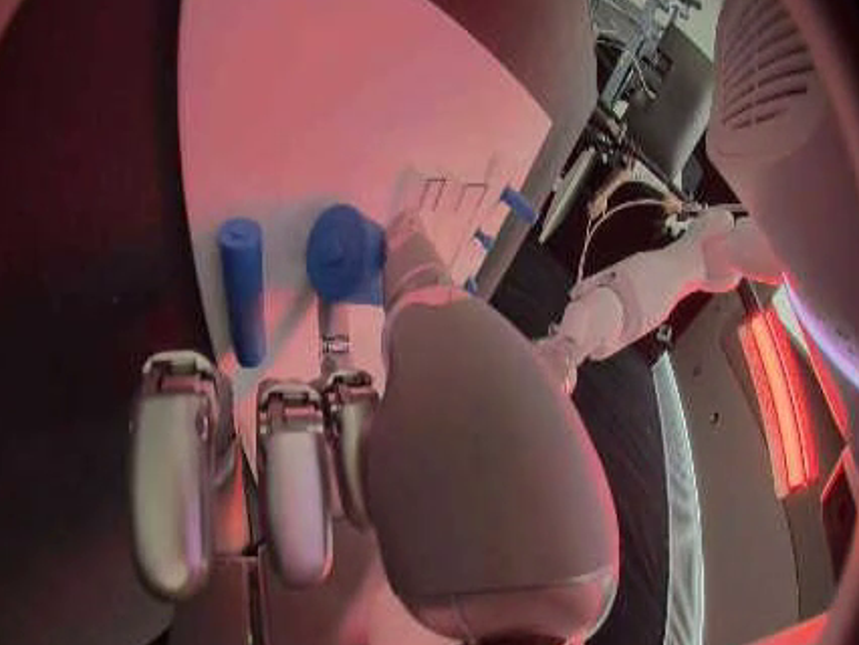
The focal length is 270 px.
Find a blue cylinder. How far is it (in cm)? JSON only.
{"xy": [240, 287], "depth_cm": 7.7}
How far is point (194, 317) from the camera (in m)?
0.089
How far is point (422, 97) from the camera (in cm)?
10.9
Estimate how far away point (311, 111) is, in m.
0.076
